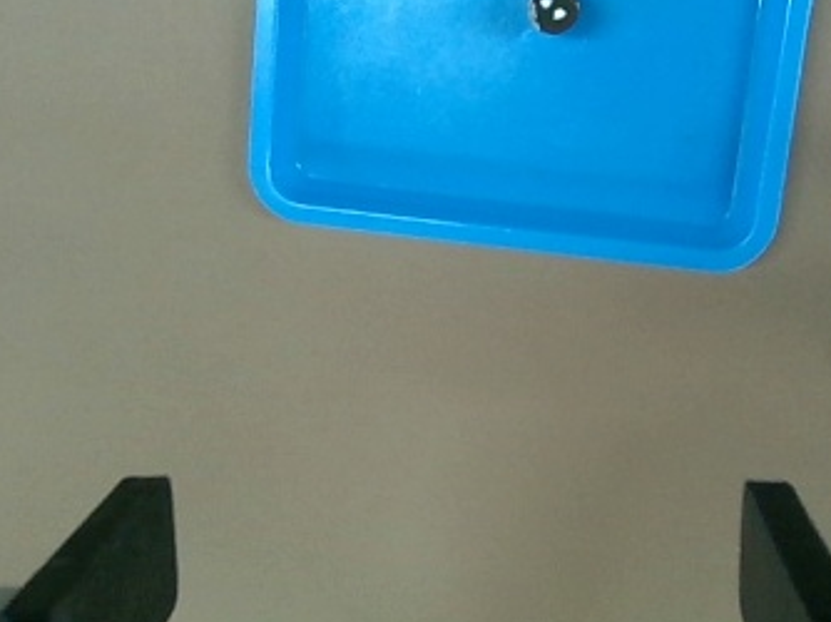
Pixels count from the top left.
To aim the arm at the blue-topped button @ (x=536, y=16), jog it 0.8 inches right and 4.6 inches up.
For the fingertips to be even with the blue-topped button @ (x=536, y=16), the arm must advance 16.2 inches.
